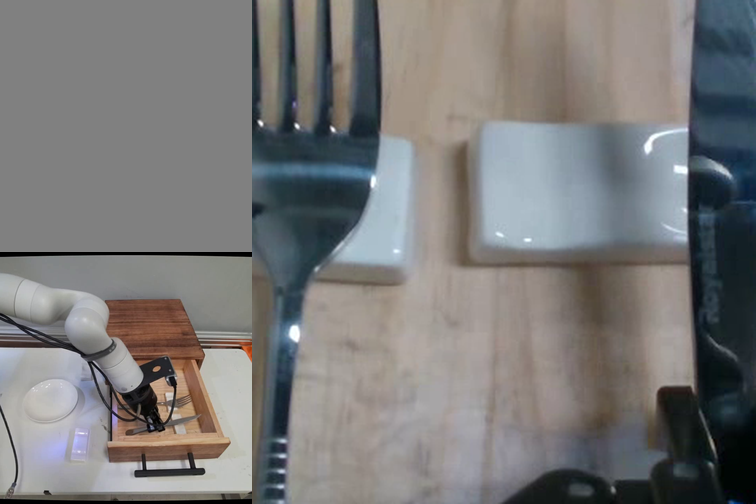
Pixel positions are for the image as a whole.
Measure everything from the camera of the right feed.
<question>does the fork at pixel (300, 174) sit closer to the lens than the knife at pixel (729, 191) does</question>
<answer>no</answer>
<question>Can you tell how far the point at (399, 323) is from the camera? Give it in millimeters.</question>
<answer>Estimated at 229 mm.</answer>
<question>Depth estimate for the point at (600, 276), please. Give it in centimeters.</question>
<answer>23.6 cm.</answer>
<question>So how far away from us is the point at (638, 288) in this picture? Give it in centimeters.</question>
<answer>It's roughly 23.6 cm from the lens.</answer>
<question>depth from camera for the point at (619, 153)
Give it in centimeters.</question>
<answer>About 22.5 cm.</answer>
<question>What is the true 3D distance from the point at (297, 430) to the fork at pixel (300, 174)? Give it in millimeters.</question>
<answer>Approximately 58 mm.</answer>
